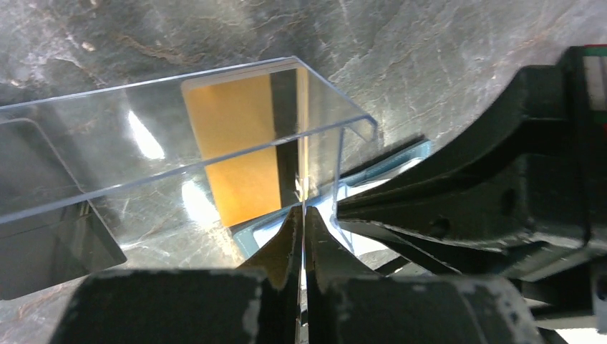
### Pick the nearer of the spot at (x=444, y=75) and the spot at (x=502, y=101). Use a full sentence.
Of the spot at (x=444, y=75) and the spot at (x=502, y=101), the shallower in depth is the spot at (x=502, y=101).

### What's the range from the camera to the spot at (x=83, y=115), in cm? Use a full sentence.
The spot at (x=83, y=115) sits 12.3 cm from the camera.

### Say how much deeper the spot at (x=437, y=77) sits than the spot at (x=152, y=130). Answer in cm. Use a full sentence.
The distance from the camera to the spot at (x=437, y=77) exceeds that to the spot at (x=152, y=130) by 6.2 cm.

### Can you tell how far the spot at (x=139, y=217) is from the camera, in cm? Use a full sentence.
The distance from the camera to the spot at (x=139, y=217) is 16.6 cm.

